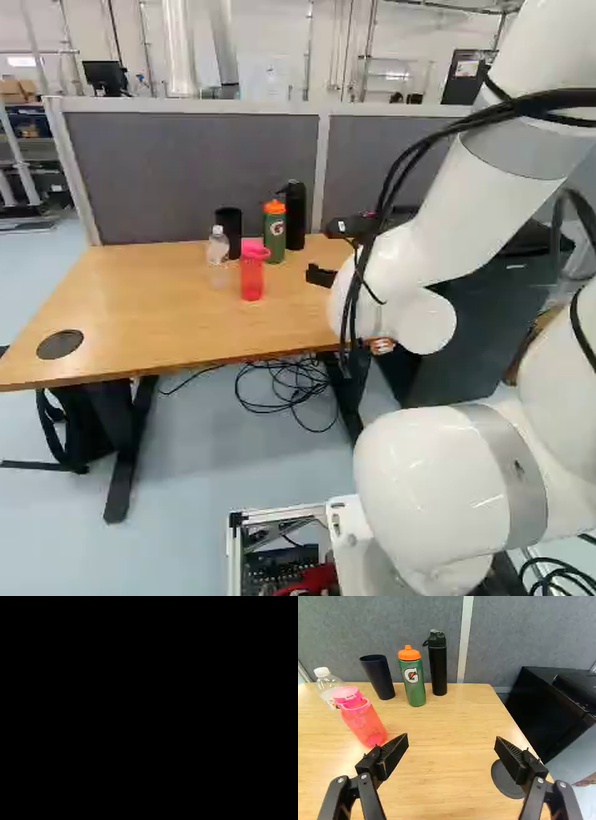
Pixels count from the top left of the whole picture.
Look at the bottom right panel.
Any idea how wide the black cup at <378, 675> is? 8.4 cm
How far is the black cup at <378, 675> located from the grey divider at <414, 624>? 27.8 cm
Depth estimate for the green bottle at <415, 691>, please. 42.4 cm
